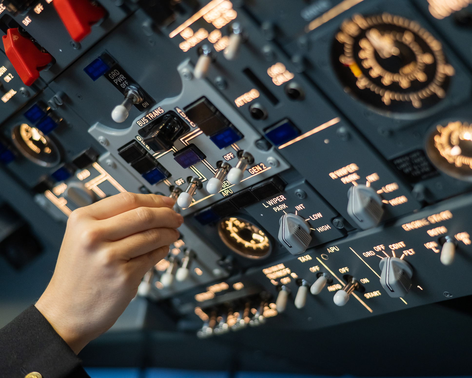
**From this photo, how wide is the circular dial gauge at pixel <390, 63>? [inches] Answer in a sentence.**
The span of the circular dial gauge at pixel <390, 63> from edge to edge is 3.1 in.

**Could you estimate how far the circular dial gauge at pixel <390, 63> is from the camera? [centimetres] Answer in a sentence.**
The estimated depth of the circular dial gauge at pixel <390, 63> from the camera is 44.1 cm.

